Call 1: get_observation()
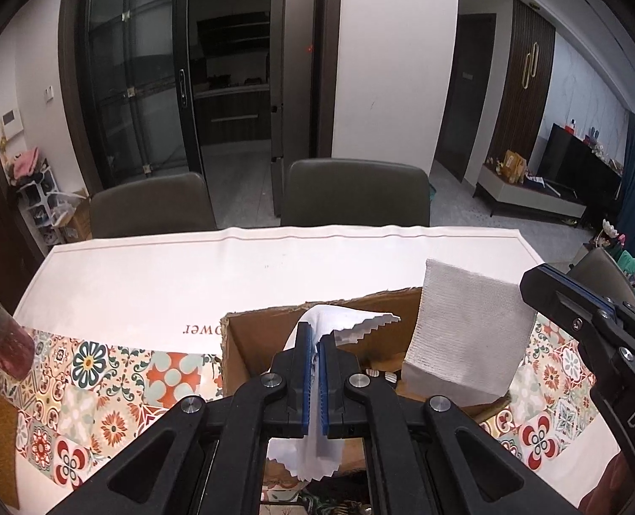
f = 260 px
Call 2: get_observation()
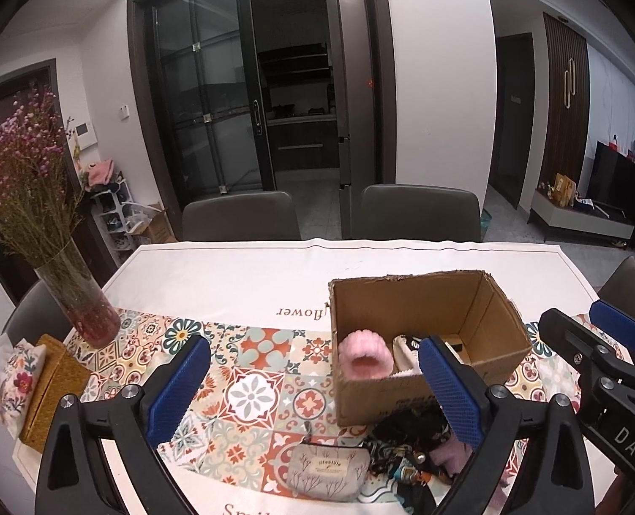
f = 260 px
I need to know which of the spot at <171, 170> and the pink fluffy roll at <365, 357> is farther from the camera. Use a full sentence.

Between the spot at <171, 170> and the pink fluffy roll at <365, 357>, the object deeper in the scene is the spot at <171, 170>.

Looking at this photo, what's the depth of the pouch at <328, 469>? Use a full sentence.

The range from the camera to the pouch at <328, 469> is 245 mm.

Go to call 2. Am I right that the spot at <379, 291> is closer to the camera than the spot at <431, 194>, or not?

Yes.

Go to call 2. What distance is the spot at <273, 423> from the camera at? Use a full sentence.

Looking through the camera, the spot at <273, 423> is about 320 mm away.

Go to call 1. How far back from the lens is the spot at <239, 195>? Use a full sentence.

The camera sees the spot at <239, 195> at a depth of 2091 mm.

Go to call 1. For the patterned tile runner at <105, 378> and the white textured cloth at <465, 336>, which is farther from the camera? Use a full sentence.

Of the two, the patterned tile runner at <105, 378> and the white textured cloth at <465, 336>, the farther is the patterned tile runner.

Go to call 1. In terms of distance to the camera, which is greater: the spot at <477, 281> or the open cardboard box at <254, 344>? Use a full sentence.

Checking the spot at <477, 281> against the open cardboard box at <254, 344>, the farther from the camera turns out to be the open cardboard box at <254, 344>.

